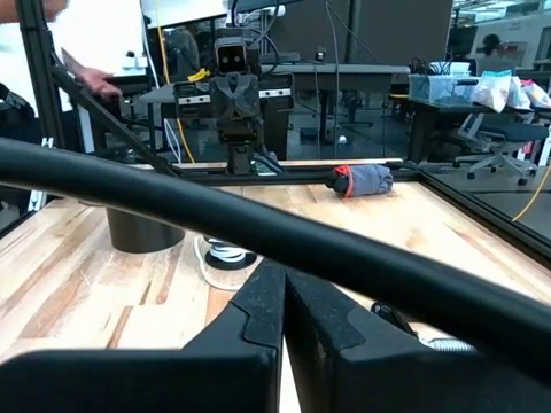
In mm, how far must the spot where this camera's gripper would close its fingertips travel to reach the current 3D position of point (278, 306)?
37

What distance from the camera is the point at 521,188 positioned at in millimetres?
3235

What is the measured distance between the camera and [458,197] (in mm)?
652

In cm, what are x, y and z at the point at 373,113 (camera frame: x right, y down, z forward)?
(82.7, -79.6, 322.3)

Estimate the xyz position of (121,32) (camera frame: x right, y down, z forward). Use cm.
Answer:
(-120.5, -135.6, 278.8)

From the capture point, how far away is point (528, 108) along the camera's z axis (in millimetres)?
2088

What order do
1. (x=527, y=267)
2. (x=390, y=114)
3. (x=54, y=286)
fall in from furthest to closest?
1. (x=390, y=114)
2. (x=527, y=267)
3. (x=54, y=286)

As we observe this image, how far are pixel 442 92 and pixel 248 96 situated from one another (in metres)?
2.026

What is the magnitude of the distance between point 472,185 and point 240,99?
10.776ft

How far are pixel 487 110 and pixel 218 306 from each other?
2208mm

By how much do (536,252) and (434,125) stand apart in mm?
2136

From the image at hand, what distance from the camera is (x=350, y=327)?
0.065 m

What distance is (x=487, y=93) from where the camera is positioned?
2099 mm

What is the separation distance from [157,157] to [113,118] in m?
0.110

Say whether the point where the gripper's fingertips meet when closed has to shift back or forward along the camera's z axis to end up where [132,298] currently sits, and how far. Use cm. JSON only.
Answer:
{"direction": "forward", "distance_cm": 27.9}

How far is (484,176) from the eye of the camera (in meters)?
3.537

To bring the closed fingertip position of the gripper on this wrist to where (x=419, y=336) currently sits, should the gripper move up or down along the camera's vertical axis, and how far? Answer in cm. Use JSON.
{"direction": "down", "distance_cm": 9.6}

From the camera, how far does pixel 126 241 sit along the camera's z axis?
483mm

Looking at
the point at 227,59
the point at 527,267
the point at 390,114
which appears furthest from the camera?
the point at 390,114

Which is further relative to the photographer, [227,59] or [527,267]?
[227,59]

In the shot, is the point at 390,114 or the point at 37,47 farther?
the point at 390,114

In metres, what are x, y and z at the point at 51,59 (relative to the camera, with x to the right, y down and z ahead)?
(-0.402, -0.265, 0.630)

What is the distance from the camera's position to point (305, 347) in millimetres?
77

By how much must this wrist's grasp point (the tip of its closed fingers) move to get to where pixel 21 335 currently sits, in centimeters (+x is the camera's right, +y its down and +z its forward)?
(-24.3, 10.4, 22.0)

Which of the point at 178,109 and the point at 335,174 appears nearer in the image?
the point at 178,109

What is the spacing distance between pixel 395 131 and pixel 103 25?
242.4cm

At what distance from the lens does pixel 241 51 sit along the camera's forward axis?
56.3cm
